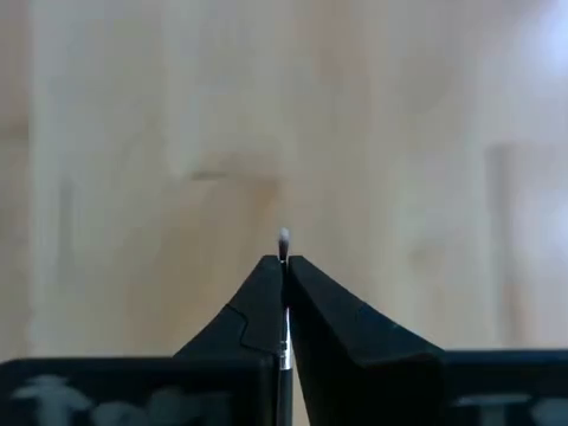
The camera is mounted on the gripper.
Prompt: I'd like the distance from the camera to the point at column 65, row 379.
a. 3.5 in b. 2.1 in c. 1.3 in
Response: c

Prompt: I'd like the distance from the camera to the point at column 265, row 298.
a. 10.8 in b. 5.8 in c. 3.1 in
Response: c

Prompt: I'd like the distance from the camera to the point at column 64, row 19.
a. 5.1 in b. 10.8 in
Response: a

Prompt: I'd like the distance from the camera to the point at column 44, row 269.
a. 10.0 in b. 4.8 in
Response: b

